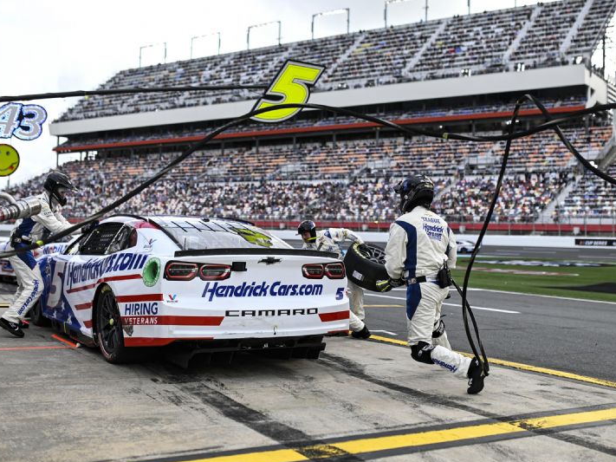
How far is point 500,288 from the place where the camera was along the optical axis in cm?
1505

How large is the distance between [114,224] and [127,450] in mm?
3464

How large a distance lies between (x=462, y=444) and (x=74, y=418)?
2.33 m

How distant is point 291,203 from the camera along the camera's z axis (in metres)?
50.0

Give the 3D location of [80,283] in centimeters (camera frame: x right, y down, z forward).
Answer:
(-221, 51, 667)

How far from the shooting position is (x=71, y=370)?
5.59 m

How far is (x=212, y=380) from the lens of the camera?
5.37m

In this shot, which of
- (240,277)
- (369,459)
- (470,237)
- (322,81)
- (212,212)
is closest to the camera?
(369,459)

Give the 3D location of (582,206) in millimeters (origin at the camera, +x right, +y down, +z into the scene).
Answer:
(14917, -1320, 36266)

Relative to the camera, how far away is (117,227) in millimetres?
6650

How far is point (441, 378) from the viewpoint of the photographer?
571cm

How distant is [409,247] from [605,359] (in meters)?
2.95

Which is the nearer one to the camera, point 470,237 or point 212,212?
point 470,237

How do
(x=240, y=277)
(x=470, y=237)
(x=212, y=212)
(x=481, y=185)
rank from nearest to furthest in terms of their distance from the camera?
(x=240, y=277) < (x=470, y=237) < (x=481, y=185) < (x=212, y=212)

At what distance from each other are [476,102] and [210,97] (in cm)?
3001

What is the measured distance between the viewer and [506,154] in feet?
14.9

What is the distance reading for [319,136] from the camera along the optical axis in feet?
206

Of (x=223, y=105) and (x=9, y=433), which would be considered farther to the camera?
(x=223, y=105)

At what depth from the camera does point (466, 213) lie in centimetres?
3981

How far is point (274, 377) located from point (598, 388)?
8.61 feet

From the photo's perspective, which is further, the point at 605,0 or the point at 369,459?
the point at 605,0

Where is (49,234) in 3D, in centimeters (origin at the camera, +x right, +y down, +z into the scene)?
(-306, 4, 815)

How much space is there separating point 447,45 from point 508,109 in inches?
415
